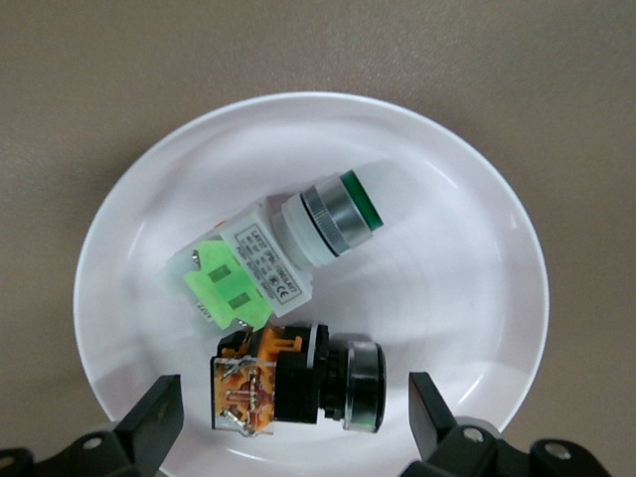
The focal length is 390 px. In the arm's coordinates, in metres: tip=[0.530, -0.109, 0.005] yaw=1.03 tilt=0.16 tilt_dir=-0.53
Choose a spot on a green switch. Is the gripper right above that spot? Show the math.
Green switch: pixel (273, 256)
Going straight down, the gripper lands at: (294, 380)
Error right in the image ≈ -0.004 m
Error up in the image ≈ 0.062 m
Image right, in the arm's axes = (cos(yaw), sin(yaw)) = (cos(1.03), sin(1.03)) = (0.515, 0.857)
Image up, in the arm's axes = (-sin(yaw), cos(yaw)) = (-0.857, 0.515)
Move = error right × image right + error up × image up = -0.004 × (0.515, 0.857) + 0.062 × (-0.857, 0.515) = (-0.055, 0.029) m
Target = tip + move = (0.530, -0.109) + (-0.055, 0.029) = (0.475, -0.080) m
Length of the move = √((-0.055)² + 0.029²) = 0.062 m
Lined up (within 0.02 m)? 0.062 ≥ 0.02, so no
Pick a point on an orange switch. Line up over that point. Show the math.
Orange switch: pixel (296, 378)
Going straight down, the gripper lands at: (294, 380)
Error right in the image ≈ 0.001 m
Error up in the image ≈ 0.014 m
Image right, in the arm's axes = (cos(yaw), sin(yaw)) = (cos(1.03), sin(1.03)) = (0.515, 0.857)
Image up, in the arm's axes = (-sin(yaw), cos(yaw)) = (-0.857, 0.515)
Move = error right × image right + error up × image up = 0.001 × (0.515, 0.857) + 0.014 × (-0.857, 0.515) = (-0.011, 0.008) m
Target = tip + move = (0.530, -0.109) + (-0.011, 0.008) = (0.519, -0.101) m
Length of the move = √((-0.011)² + 0.008²) = 0.014 m
Lined up before the move (within 0.02 m)? 0.014 < 0.02, so yes
